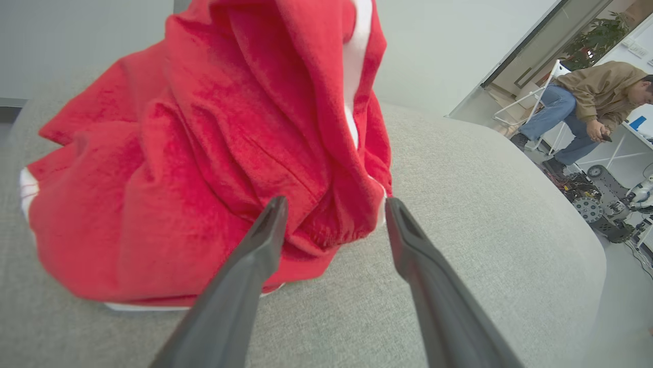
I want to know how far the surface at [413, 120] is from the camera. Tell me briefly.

Looking through the camera, the surface at [413, 120] is about 457 mm away.

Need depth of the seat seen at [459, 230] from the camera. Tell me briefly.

In this image, the depth of the seat seen at [459, 230] is roughly 299 mm.

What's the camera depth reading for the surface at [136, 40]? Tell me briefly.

Relative to the camera, the surface at [136, 40] sits at a depth of 456 mm.

